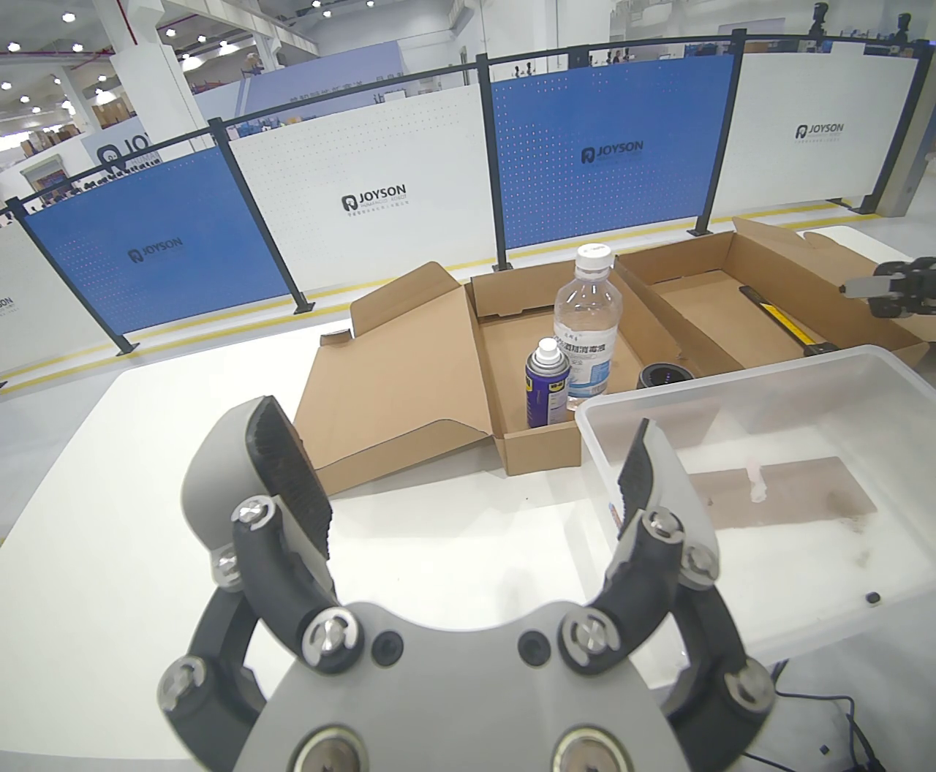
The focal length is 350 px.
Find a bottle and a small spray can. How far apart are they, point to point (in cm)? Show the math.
Bottle: pixel (589, 304), depth ~ 31.8 cm
Small spray can: pixel (547, 365), depth ~ 33.2 cm
Offset in the image plane ~ 6.6 cm
Depth offset = 33.2 - 31.8 = 1.4 cm
Straight-line distance = sqrt(offset in the image plane**2 + depth offset**2) = sqrt(6.6**2 + 1.4**2) = 6.7 cm
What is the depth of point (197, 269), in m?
2.297
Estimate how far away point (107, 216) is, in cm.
200.2
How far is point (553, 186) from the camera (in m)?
2.205
